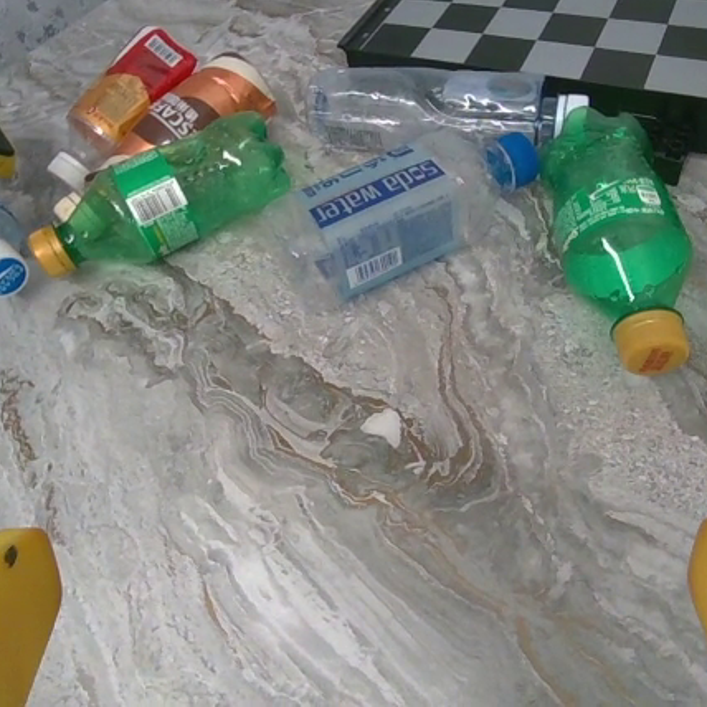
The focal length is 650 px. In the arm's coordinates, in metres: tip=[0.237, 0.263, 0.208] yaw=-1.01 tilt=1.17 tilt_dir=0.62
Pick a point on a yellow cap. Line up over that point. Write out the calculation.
Yellow cap: at (650, 336)
Going straight down, the gripper lands: below the picture
Offset right in the picture ~ 0.104 m
Offset up in the picture ~ 0.145 m
Picture right, in the arm's axes = (cos(yaw), sin(yaw)) = (cos(-1.01), sin(-1.01)) = (0.532, -0.847)
Picture up, in the arm's axes = (-sin(yaw), cos(yaw)) = (0.847, 0.532)
Move = offset right * picture right + offset up * picture up = 0.104 * (0.532, -0.847) + 0.145 * (0.847, 0.532) = (0.178, -0.011) m
New position = tip + move = (0.237, 0.263) + (0.178, -0.011) = (0.415, 0.252) m
Distance to move = sqrt(0.178**2 + (-0.011)**2) = 0.178 m
Already lined up (within 0.02 m)? 0.178 >= 0.02, so no
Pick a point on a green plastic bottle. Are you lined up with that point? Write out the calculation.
Green plastic bottle: at (623, 245)
Going straight down, the gripper lands: below the picture
Offset right in the picture ~ 0.102 m
Offset up in the picture ~ 0.189 m
Picture right, in the arm's axes = (cos(yaw), sin(yaw)) = (cos(-1.01), sin(-1.01)) = (0.532, -0.847)
Picture up, in the arm's axes = (-sin(yaw), cos(yaw)) = (0.847, 0.532)
Move = offset right * picture right + offset up * picture up = 0.102 * (0.532, -0.847) + 0.189 * (0.847, 0.532) = (0.214, 0.014) m
New position = tip + move = (0.237, 0.263) + (0.214, 0.014) = (0.451, 0.277) m
Distance to move = sqrt(0.214**2 + 0.014**2) = 0.214 m
Lined up (within 0.02 m)? 0.214 >= 0.02, so no
